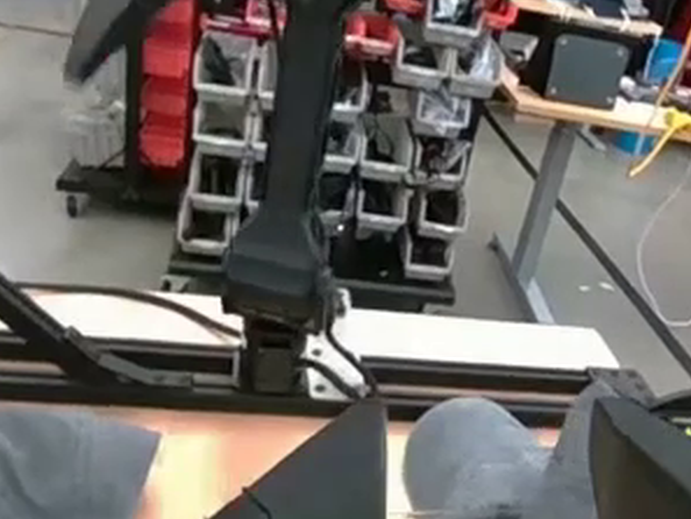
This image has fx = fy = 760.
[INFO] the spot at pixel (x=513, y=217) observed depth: 3.429 m
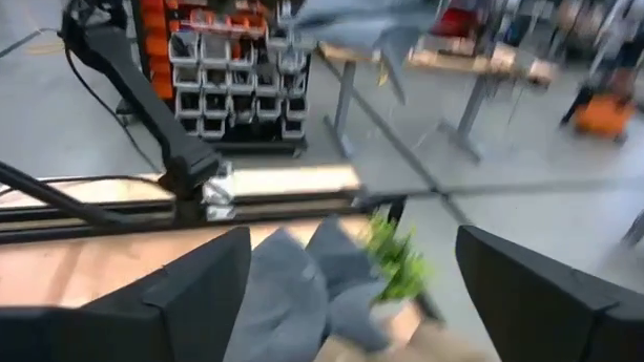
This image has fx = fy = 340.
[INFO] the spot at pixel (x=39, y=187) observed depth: 0.522 m
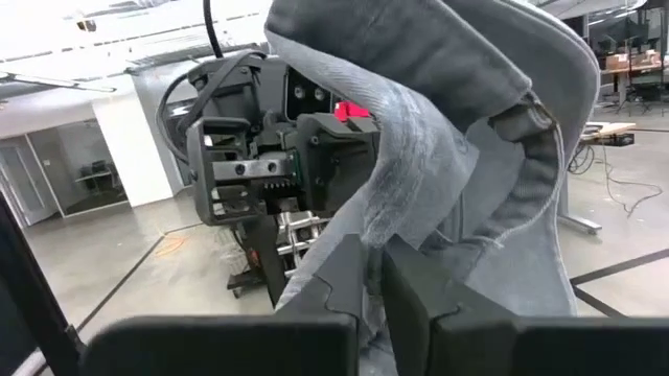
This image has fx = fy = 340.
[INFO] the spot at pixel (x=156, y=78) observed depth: 5.404 m
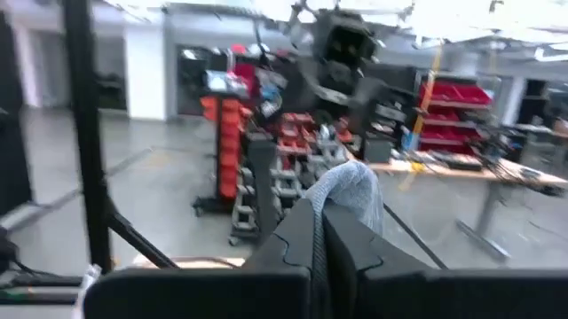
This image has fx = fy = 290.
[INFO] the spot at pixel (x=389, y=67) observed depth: 5.145 m
